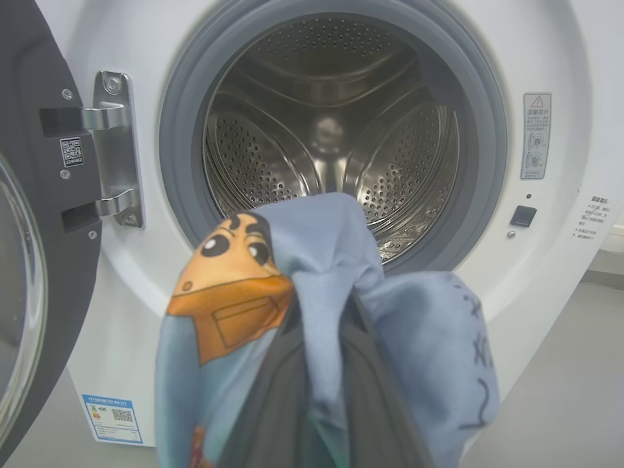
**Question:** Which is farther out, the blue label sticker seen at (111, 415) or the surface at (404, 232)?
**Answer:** blue label sticker seen at (111, 415)

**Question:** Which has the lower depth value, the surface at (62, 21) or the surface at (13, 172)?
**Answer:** surface at (13, 172)

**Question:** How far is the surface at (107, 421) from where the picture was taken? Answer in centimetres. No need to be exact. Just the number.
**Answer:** 45

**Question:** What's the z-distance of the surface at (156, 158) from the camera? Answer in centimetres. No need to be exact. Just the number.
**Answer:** 29

